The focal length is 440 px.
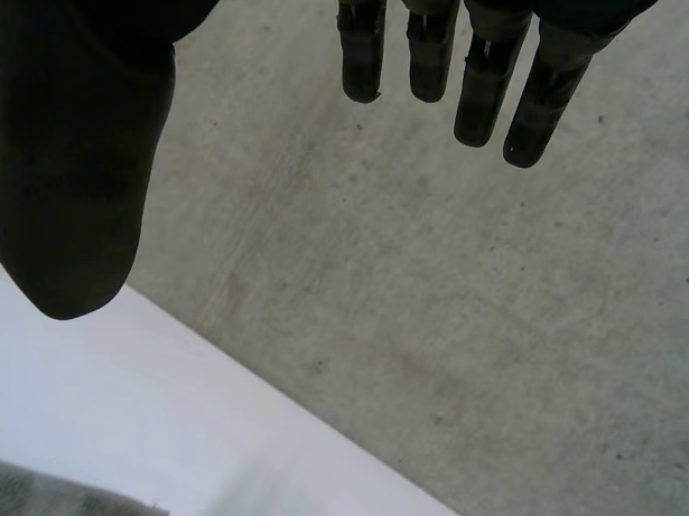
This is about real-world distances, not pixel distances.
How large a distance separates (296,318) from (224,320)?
0.412ft

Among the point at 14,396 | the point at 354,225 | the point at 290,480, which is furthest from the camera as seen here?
the point at 354,225

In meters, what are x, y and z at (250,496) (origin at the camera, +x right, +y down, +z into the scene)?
(-0.102, 0.260, 0.478)

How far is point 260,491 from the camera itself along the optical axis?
49.3 cm

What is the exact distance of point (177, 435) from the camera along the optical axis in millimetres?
501

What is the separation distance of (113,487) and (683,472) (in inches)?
27.92

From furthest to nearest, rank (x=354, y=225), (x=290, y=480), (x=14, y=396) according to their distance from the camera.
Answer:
1. (x=354, y=225)
2. (x=290, y=480)
3. (x=14, y=396)

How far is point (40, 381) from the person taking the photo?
46.5cm

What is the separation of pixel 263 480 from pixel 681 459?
56.2 cm

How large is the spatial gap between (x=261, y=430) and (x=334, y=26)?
0.597 metres

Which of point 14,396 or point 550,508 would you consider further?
point 550,508

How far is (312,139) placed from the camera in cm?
68.3

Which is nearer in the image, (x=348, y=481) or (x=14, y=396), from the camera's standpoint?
(x=14, y=396)

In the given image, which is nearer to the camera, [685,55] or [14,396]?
[14,396]

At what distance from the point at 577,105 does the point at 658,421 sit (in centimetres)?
44.9

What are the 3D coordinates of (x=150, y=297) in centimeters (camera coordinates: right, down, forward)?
(-33.4, 6.8, 75.9)

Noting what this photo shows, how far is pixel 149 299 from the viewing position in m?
0.759

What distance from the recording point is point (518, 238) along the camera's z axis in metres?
0.629

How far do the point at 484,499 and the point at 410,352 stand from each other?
0.248m

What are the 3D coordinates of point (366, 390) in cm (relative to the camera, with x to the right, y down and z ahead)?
(3.5, 20.6, 69.0)

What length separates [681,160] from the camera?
57.8cm

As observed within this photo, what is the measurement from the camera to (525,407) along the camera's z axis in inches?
25.25

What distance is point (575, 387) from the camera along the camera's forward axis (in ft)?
2.051
